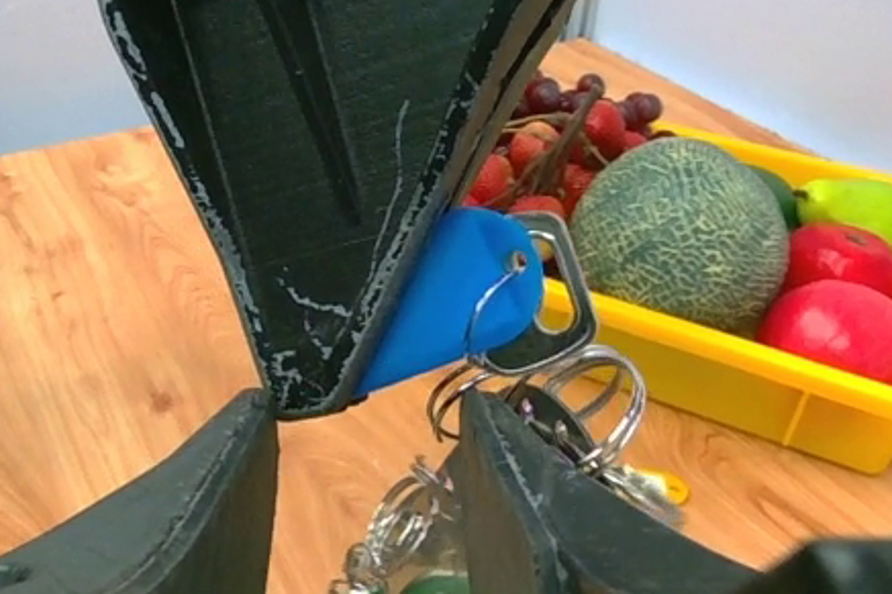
| grip width for the melon seen at <676, 219> | 11 cm |
| the blue tag seen at <478, 241> vs the yellow basket seen at <827, 413> nearer camera | the blue tag |
| camera range to the melon seen at <676, 219> | 45 cm |
